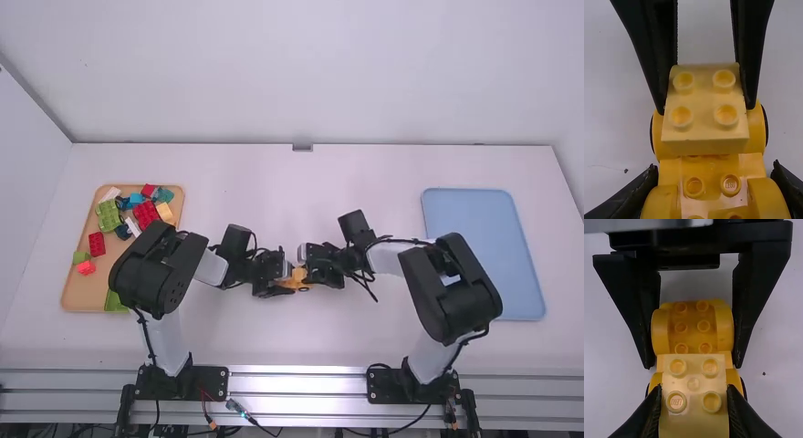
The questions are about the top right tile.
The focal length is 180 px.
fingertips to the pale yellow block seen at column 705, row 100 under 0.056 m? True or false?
true

